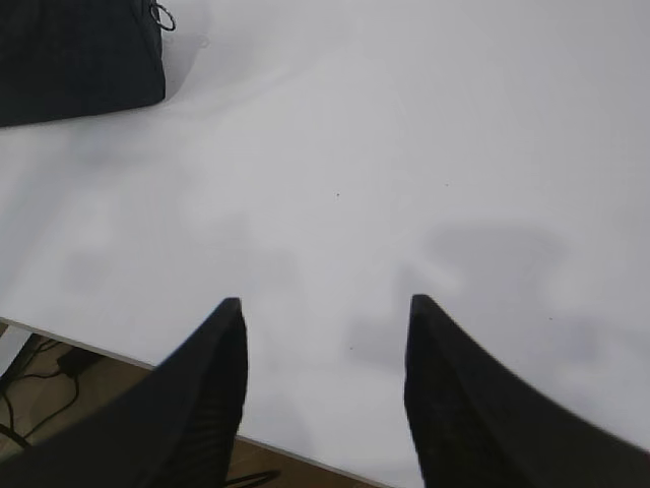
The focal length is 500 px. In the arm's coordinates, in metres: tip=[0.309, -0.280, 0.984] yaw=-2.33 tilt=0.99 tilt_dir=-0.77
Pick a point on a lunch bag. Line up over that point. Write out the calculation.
Lunch bag: pixel (76, 56)
Where the gripper would land: (316, 461)
Gap right in the picture ≈ -0.203 m
Gap up in the picture ≈ 0.317 m
Picture right, in the arm's axes = (cos(yaw), sin(yaw)) = (cos(-2.33), sin(-2.33)) = (-0.688, -0.725)
Picture up, in the arm's axes = (-sin(yaw), cos(yaw)) = (0.725, -0.688)
Move = gap right × picture right + gap up × picture up = -0.203 × (-0.688, -0.725) + 0.317 × (0.725, -0.688) = (0.369, -0.071) m
New position = tip + move = (0.309, -0.280) + (0.369, -0.071) = (0.678, -0.351) m
Length of the move = √(0.369² + (-0.071)²) = 0.376 m
Lined up to begin with (within 0.02 m)? 0.376 ≥ 0.02, so no
